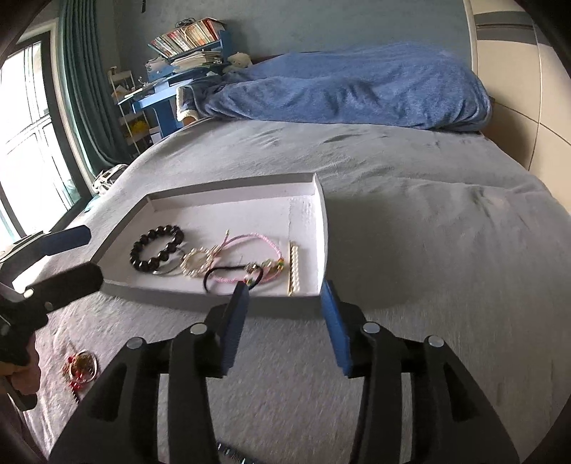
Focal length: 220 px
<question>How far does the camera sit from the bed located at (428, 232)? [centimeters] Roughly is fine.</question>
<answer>22 centimeters</answer>
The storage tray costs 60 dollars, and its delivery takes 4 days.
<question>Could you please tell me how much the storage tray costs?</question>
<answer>The storage tray costs 60 dollars.</answer>
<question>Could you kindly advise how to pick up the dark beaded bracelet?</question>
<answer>Grip it gently by the beads.</answer>
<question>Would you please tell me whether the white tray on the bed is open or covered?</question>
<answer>The white tray is open, with nothing covering its top.</answer>
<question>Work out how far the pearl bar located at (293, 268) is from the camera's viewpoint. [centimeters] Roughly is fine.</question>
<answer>21 centimeters</answer>
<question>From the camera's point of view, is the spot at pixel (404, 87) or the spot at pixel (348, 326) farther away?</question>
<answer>the spot at pixel (404, 87)</answer>
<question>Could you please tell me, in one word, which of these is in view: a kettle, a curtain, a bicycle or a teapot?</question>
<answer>Curtain</answer>
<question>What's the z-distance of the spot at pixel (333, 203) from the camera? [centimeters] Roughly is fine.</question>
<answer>29 centimeters</answer>
